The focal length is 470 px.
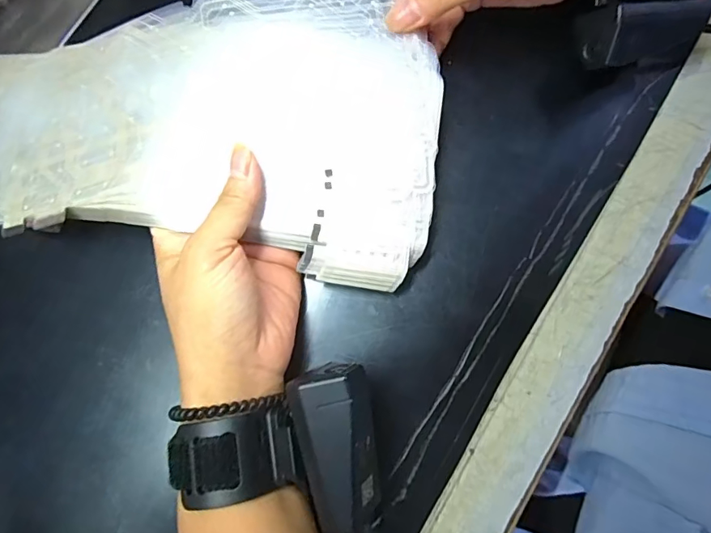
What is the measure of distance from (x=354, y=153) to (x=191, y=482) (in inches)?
6.88

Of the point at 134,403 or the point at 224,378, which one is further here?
the point at 134,403

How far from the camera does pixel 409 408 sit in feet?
0.86

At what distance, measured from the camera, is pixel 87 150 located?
0.817 ft

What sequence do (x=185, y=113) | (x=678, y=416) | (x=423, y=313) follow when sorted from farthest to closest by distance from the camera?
1. (x=423, y=313)
2. (x=185, y=113)
3. (x=678, y=416)

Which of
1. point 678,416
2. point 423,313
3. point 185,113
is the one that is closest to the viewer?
point 678,416

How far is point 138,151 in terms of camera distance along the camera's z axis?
240 mm

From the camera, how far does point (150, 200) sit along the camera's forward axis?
0.23 metres

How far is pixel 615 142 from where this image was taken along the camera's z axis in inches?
11.11

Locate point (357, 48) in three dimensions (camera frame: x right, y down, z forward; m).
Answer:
(0.001, -0.120, 0.251)

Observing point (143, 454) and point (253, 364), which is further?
point (143, 454)

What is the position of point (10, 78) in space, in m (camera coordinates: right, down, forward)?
(-0.206, -0.113, 0.277)

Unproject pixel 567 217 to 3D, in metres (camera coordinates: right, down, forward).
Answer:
(0.125, -0.030, 0.275)

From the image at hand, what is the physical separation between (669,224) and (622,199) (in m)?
0.03

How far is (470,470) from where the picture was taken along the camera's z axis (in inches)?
10.13

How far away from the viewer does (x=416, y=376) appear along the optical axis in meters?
0.26

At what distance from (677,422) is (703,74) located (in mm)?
217

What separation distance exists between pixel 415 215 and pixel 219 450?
0.15 meters

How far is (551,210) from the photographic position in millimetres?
275

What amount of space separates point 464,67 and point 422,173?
0.09m

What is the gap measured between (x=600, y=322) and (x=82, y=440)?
29.8 centimetres

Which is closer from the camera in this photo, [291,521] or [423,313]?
[291,521]

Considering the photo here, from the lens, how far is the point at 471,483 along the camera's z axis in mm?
256
